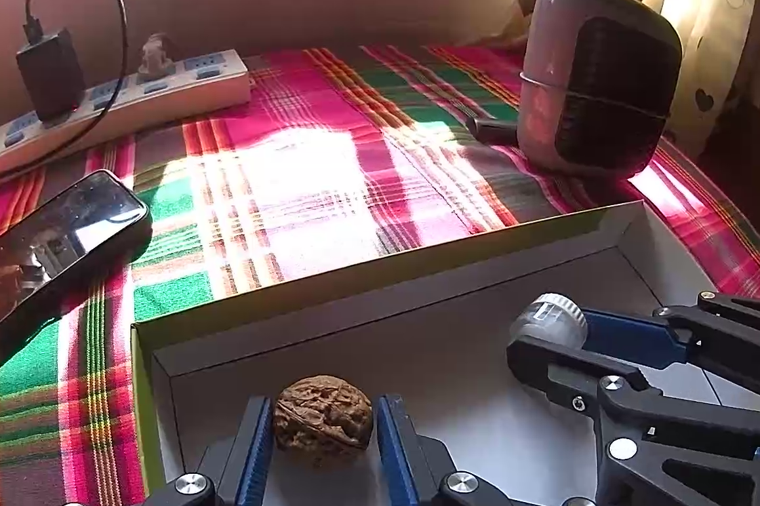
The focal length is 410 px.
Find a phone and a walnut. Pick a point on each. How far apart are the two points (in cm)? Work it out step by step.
Phone: at (0, 297), depth ≈ 15.3 cm
Walnut: at (321, 421), depth ≈ 10.7 cm
Gap across the image ≈ 16.2 cm
Depth gap = 15.3 - 10.7 = 4.6 cm
Total distance = √(gap across the image² + depth gap²) = √(16.2² + 4.6²) = 16.8 cm
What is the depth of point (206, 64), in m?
0.277
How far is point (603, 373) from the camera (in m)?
0.102
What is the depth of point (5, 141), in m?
0.226
